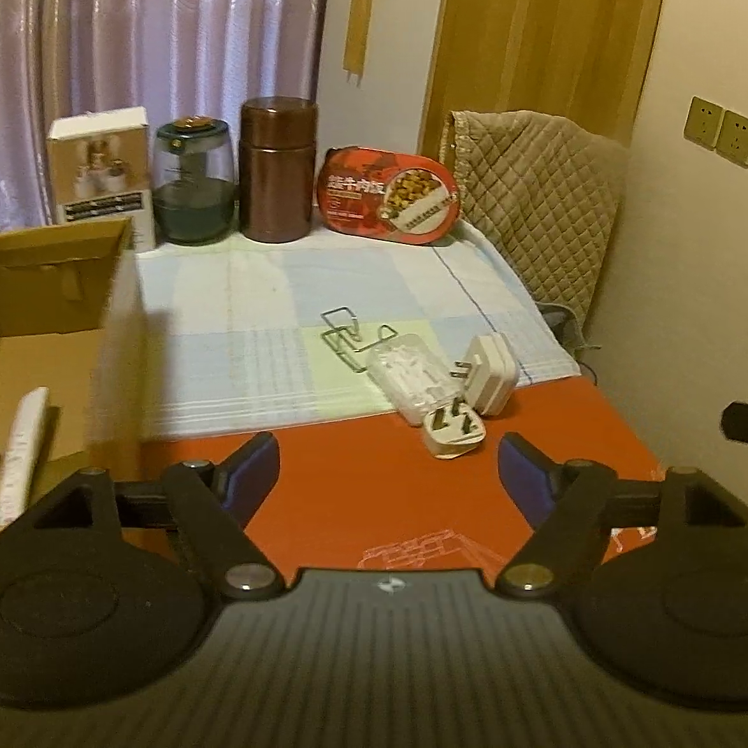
Input: Which of the two gets the larger horizontal pixel coordinate, the brown canister or the white charger?
Output: the white charger
Input: If you rescaled a life-size picture of the white charger to the real size of the brown canister, would it get smaller?
Output: no
Input: If the brown canister were pushed straight away from the white three-pin plug, which way would it move from the camera's view, right or left?
Output: left
Input: When packing a bag, which of the red food tray at (x=387, y=194) or the white charger is the less bulky item to fit in?
Output: the white charger
Input: If the camera's view of one object were obstructed by the other after lining them up, which would be getting obstructed, the white three-pin plug or the brown canister?
Output: the brown canister
